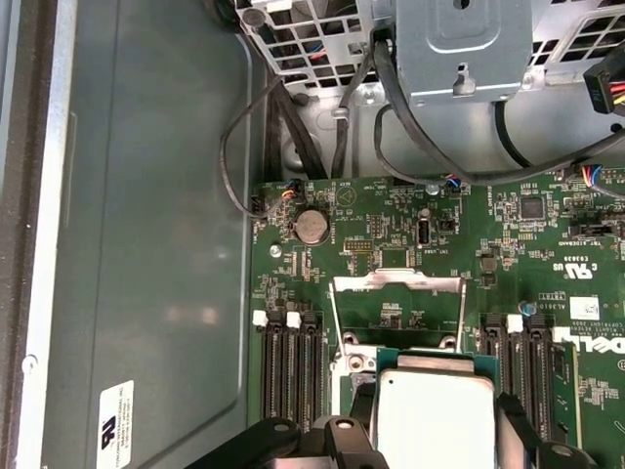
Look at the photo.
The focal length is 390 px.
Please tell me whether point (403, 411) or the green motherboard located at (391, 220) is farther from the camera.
green motherboard located at (391, 220)
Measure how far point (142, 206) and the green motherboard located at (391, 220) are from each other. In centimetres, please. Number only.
13.2
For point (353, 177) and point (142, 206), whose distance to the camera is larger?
point (353, 177)
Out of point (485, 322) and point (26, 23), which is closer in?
point (26, 23)
